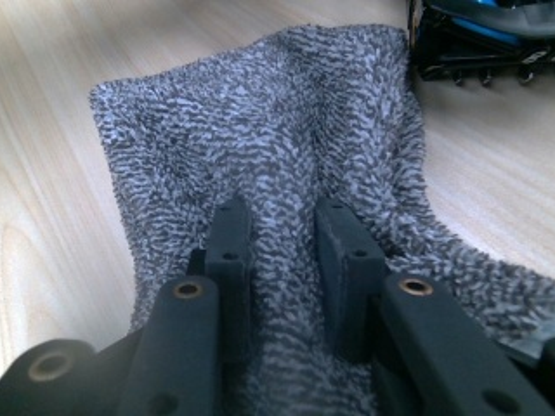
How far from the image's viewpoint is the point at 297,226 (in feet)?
0.304

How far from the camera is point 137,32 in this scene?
7.38 inches

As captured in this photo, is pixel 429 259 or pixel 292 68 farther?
pixel 292 68

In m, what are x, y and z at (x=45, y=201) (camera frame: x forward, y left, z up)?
(0.149, 0.097, 0.003)

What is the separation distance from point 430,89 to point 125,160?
0.343 feet

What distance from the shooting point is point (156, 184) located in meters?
0.104

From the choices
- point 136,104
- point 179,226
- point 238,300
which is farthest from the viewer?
point 136,104

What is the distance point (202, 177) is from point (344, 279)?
0.169ft

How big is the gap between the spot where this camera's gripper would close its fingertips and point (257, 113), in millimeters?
36

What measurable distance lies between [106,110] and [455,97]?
4.58 inches

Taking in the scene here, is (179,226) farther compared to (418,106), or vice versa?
(418,106)

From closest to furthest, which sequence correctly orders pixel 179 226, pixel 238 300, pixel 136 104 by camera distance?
pixel 238 300 → pixel 179 226 → pixel 136 104

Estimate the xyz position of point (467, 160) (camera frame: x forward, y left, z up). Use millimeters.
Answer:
(122, -59, 15)

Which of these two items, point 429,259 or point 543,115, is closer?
point 429,259

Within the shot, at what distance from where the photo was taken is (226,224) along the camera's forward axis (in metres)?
0.086

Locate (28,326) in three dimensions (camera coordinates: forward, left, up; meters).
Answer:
(0.125, 0.087, -0.042)

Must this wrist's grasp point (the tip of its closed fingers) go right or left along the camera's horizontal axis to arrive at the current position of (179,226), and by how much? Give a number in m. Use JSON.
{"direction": "left", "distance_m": 0.025}

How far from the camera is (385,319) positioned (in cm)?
6.5

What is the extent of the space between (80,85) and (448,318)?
0.614 ft

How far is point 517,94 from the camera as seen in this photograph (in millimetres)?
129

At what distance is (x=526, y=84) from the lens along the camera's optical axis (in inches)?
5.13

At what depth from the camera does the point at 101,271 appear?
129mm

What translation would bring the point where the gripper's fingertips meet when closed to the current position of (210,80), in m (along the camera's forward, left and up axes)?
(0.013, 0.022, 0.049)

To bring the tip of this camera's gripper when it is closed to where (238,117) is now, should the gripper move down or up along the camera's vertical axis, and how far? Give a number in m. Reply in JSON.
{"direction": "up", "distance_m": 0.034}

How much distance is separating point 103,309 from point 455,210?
0.382ft

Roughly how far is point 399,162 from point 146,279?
7.3 cm

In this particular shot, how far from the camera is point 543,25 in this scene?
10.0cm
